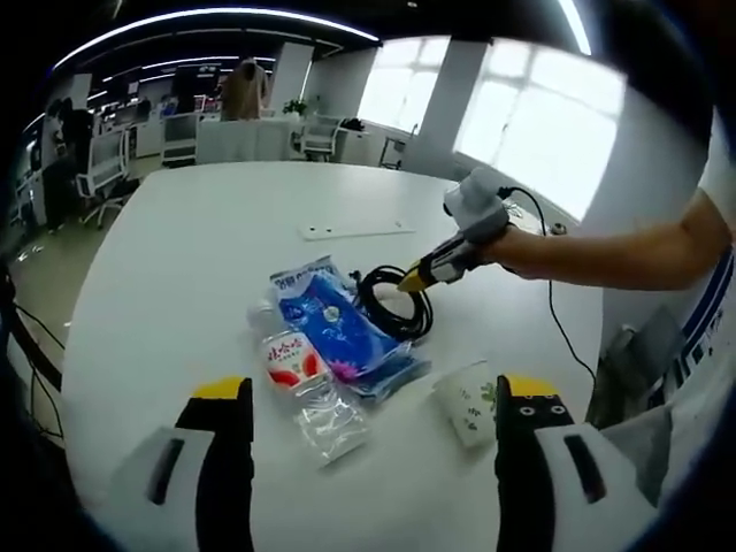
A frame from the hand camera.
The scene depth at the point at x=330, y=77 is 432.5 centimetres.
The plastic bottle near x=301, y=373 and the bench near x=208, y=231 differ in depth, and the closer of them is the plastic bottle.
The scene depth at the point at x=334, y=347 is 24.3 centimetres.
Comparing how far the point at x=473, y=181 and the point at x=398, y=445 are from the camera, the nearer is the point at x=398, y=445.
In camera coordinates, the point at x=196, y=291 has a depth of 26.6 centimetres.
